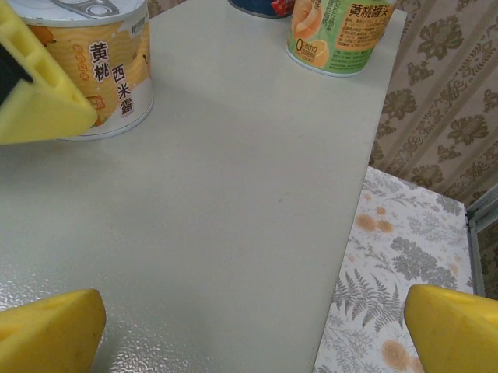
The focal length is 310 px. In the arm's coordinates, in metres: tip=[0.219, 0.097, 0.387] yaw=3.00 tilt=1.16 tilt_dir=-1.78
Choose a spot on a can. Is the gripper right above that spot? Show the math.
Can: at (334, 35)
Going straight down, the gripper lands at: (243, 327)
Gap right in the image ≈ 0.063 m
Gap up in the image ≈ 0.197 m
Image right, in the arm's axes = (cos(yaw), sin(yaw)) = (cos(3.00), sin(3.00)) = (-0.990, 0.141)
Image up, in the arm's axes = (-sin(yaw), cos(yaw)) = (-0.141, -0.990)
Move = gap right * image right + gap up * image up = 0.063 * (-0.990, 0.141) + 0.197 * (-0.141, -0.990) = (-0.090, -0.186) m
New position = tip + move = (0.219, 0.097) + (-0.090, -0.186) = (0.129, -0.089) m
Distance to move = sqrt((-0.090)^2 + (-0.186)^2) = 0.207 m
Lined up (within 0.02 m)? 0.207 >= 0.02, so no
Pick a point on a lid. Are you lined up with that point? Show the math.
Lid: at (57, 13)
Going straight down, the gripper lands at: (243, 327)
Gap right in the image ≈ -0.084 m
Gap up in the image ≈ 0.097 m
Image right, in the arm's axes = (cos(yaw), sin(yaw)) = (cos(3.00), sin(3.00)) = (-0.990, 0.141)
Image up, in the arm's axes = (-sin(yaw), cos(yaw)) = (-0.141, -0.990)
Move = gap right * image right + gap up * image up = -0.084 * (-0.990, 0.141) + 0.097 * (-0.141, -0.990) = (0.069, -0.108) m
New position = tip + move = (0.219, 0.097) + (0.069, -0.108) = (0.288, -0.011) m
Distance to move = sqrt(0.069^2 + (-0.108)^2) = 0.128 m
Lined up (within 0.02 m)? 0.128 >= 0.02, so no
